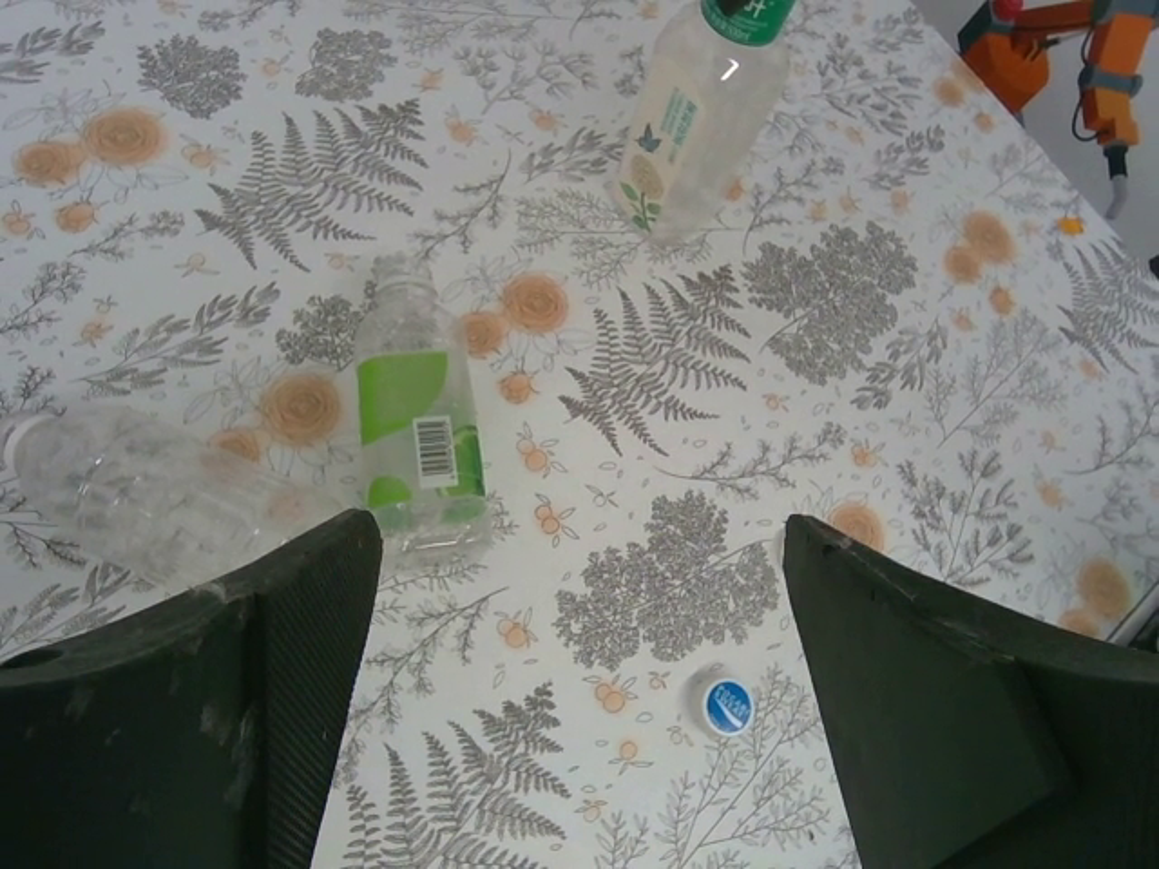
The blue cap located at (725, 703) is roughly 2.8 centimetres across.
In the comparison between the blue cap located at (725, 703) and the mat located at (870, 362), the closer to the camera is the blue cap.
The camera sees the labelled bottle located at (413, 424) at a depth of 32.5 centimetres.
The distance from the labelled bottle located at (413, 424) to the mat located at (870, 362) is 31.1 centimetres.
